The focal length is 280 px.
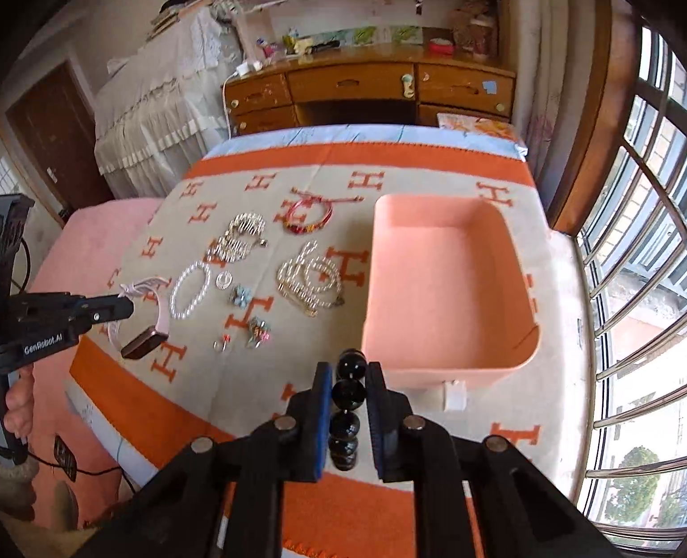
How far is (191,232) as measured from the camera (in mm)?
371

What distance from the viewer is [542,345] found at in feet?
0.628

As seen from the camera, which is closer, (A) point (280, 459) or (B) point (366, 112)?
(A) point (280, 459)

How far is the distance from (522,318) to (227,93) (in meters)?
1.319

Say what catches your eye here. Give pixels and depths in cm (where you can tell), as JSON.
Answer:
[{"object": "open pink box", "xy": [516, 348], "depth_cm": 18.5}, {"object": "wooden desk", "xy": [369, 94], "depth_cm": 82.8}, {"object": "black bead bracelet", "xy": [346, 393]}]

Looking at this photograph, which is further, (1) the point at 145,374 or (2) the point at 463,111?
(2) the point at 463,111

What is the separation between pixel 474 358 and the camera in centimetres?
20.1

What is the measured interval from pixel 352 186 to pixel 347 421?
310 millimetres

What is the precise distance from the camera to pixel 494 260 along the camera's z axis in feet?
0.786

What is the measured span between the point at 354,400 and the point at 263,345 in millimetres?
156

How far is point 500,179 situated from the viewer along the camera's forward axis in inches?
12.75

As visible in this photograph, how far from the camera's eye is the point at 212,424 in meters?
0.203

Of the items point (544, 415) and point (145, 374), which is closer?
point (544, 415)

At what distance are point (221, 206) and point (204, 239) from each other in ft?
0.235

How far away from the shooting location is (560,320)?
0.655 ft

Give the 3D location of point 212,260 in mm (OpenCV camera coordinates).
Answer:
(-169, -26, 323)

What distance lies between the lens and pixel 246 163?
0.460 m

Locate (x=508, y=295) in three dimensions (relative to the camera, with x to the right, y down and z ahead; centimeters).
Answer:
(14.4, 1.3, 20.8)
